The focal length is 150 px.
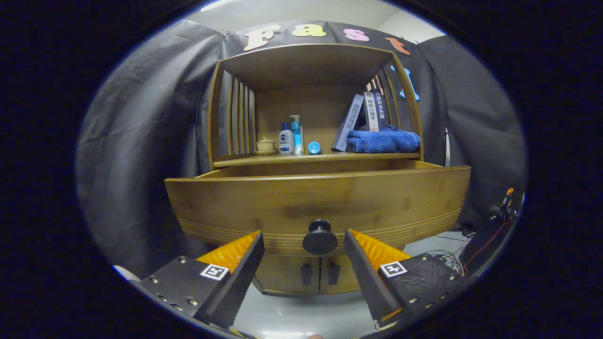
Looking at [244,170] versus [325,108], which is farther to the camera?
[325,108]

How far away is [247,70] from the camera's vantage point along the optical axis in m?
0.404

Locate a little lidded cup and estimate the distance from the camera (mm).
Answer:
(265,145), 582 mm

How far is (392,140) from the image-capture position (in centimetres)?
30.7

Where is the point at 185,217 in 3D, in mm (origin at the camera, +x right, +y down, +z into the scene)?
(-212, 84, 200)

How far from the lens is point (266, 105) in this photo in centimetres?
64.3

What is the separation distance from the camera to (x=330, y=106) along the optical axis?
0.637 meters

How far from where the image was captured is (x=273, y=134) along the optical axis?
669mm

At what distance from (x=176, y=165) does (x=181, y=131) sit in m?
0.203

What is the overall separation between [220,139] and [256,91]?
353 mm

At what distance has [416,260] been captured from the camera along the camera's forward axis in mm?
63

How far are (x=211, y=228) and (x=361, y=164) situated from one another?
366 millimetres

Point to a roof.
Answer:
(306, 59)

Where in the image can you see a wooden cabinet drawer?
(320, 200)

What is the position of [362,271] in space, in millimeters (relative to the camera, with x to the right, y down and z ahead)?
(39, 74, 80)

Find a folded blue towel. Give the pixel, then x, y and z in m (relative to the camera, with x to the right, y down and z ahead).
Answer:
(384, 140), at (0.179, -0.092, 0.311)

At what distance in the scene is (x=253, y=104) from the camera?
2.021ft

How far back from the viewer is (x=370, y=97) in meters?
0.456

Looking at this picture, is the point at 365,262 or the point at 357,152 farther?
the point at 357,152

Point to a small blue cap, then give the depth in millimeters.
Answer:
(314,148), 380 millimeters

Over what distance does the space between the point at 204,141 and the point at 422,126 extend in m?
1.241

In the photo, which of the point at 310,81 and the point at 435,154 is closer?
the point at 310,81
